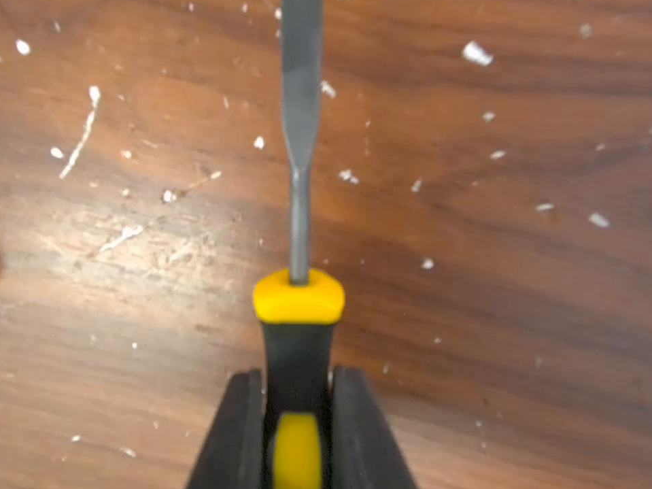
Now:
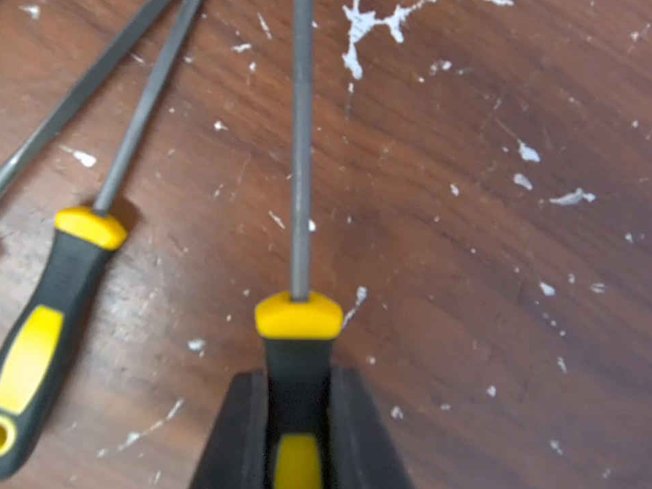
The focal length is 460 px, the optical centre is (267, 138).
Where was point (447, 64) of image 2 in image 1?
out of view
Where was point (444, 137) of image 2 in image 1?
out of view
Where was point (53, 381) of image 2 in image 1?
out of view
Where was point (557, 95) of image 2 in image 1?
out of view
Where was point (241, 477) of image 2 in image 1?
on the gripper
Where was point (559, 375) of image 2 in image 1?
[320, 97]
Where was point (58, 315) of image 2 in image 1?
out of view
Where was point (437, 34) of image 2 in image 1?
out of view
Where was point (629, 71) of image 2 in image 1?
out of view
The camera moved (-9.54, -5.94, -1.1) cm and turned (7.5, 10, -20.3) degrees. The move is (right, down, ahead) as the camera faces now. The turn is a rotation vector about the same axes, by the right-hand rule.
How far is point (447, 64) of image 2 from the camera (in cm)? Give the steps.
Same point in image 1: out of view, so can't triangulate
Depth ≈ 14.1 cm
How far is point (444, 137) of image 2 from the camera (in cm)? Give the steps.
Same point in image 1: out of view, so can't triangulate
Depth ≈ 13.9 cm
